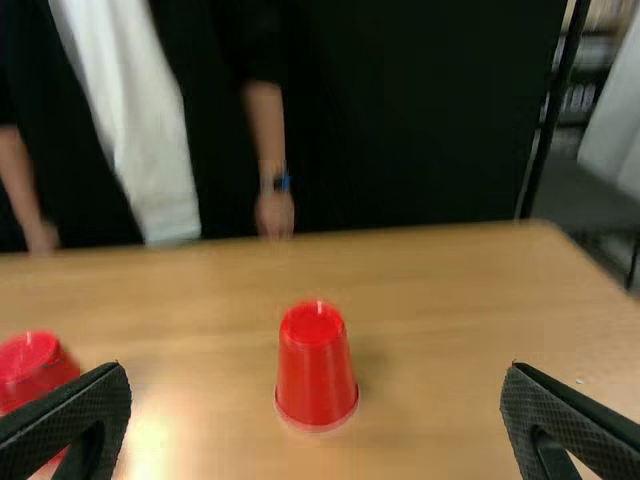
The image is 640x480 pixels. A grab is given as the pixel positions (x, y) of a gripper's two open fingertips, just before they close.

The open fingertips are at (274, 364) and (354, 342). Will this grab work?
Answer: Yes

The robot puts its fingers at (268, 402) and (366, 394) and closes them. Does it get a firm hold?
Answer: No

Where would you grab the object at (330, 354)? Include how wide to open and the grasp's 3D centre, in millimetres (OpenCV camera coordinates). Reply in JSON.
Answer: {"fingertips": [[270, 354], [357, 347]], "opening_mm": 87, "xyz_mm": [0, 108, 384]}

